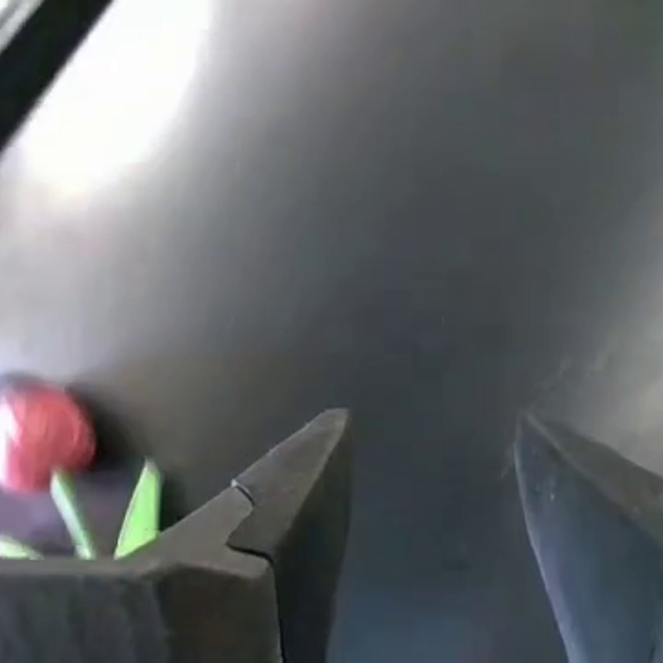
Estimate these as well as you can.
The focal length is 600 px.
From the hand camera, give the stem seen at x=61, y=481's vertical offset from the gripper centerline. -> down 65mm
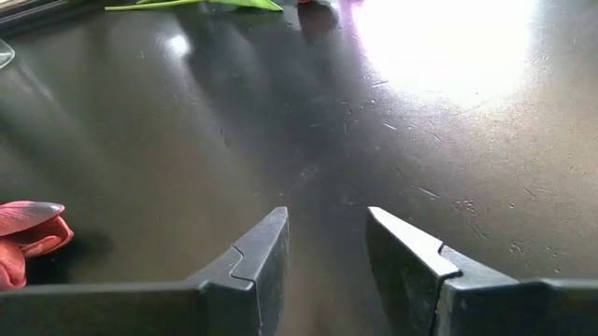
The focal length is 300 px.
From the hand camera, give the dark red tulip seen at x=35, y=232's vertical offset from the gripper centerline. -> down 39mm
